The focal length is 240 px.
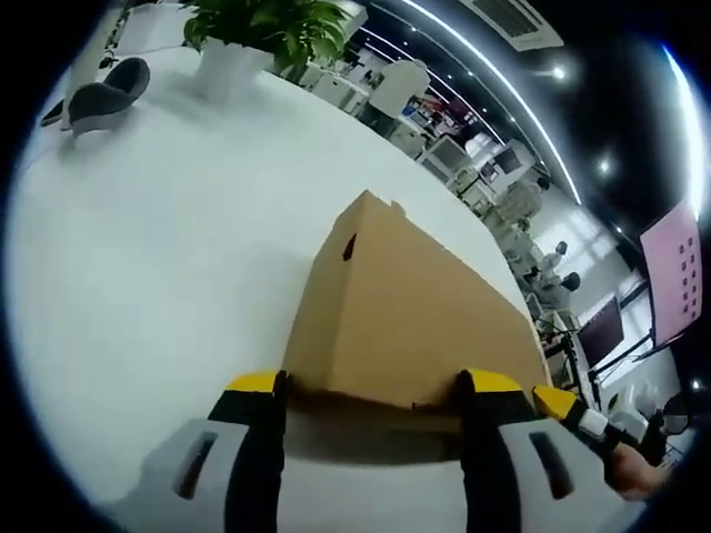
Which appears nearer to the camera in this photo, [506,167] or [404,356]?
[404,356]

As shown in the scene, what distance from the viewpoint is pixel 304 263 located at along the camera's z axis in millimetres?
223

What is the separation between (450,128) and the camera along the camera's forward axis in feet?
8.26

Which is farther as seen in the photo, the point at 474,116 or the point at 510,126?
the point at 510,126

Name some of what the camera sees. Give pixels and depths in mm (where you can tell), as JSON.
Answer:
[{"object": "brown cardboard box", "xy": [406, 305], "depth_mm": 122}, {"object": "potted plant", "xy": [261, 28]}]

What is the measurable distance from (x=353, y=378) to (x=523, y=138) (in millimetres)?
7098

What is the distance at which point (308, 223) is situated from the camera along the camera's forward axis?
260 mm

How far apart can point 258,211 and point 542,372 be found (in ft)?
1.27

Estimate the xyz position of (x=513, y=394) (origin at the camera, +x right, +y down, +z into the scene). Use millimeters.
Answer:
(61, 53, 75)

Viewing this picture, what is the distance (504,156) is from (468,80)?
10.423 ft

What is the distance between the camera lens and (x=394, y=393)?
8.8cm

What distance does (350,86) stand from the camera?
7.268 feet

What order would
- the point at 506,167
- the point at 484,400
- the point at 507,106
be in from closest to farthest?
the point at 484,400 → the point at 506,167 → the point at 507,106

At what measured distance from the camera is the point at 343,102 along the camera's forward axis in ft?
7.93

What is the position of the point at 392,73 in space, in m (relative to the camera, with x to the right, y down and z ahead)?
(0.241, -2.029, 1.774)

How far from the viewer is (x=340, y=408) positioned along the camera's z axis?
0.09 m

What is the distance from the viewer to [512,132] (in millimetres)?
4802

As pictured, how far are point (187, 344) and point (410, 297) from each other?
0.15 meters
